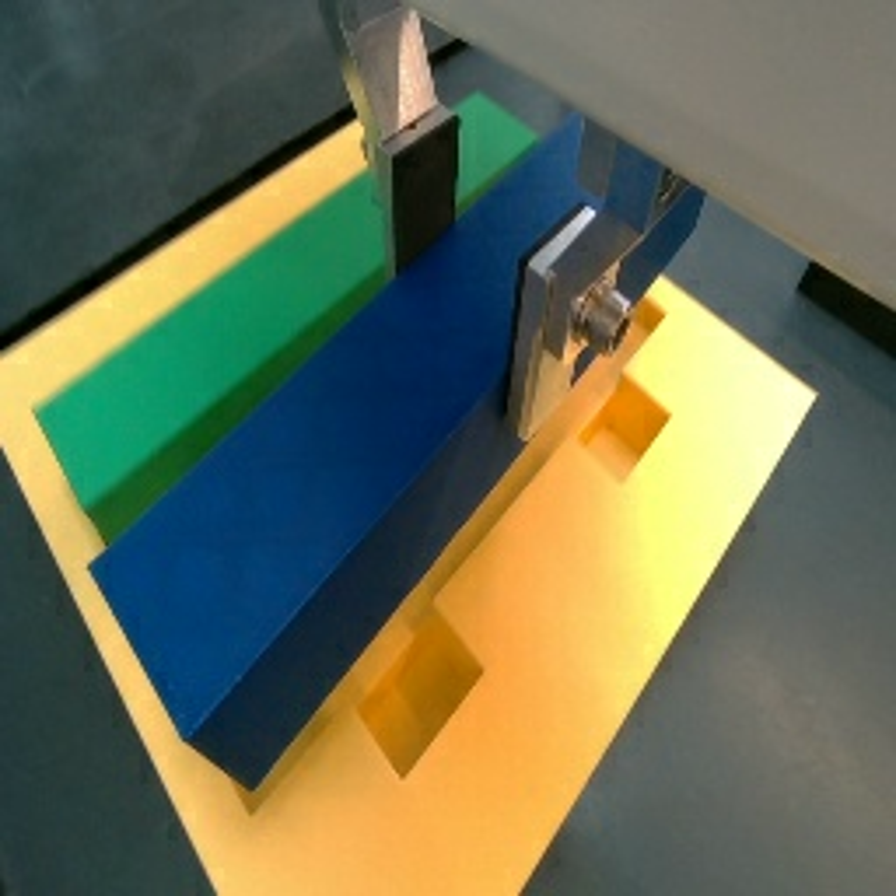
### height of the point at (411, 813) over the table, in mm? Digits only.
52

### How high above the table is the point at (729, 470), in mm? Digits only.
53

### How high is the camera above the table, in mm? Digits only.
213

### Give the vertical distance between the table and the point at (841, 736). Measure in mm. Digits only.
0

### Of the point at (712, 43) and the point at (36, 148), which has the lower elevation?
point at (36, 148)

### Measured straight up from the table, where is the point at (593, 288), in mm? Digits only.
140

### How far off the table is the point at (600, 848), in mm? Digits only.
0

